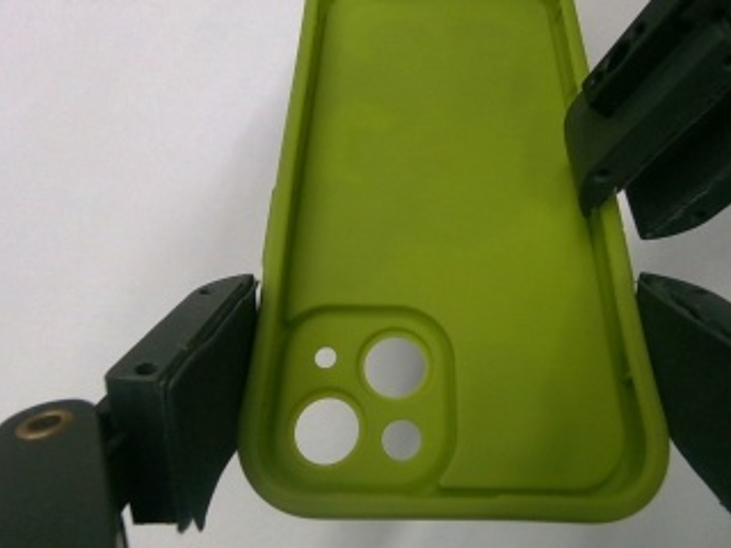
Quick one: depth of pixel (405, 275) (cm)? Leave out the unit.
9.6
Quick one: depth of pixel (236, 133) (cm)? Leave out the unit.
22.9
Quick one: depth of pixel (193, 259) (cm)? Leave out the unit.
21.5
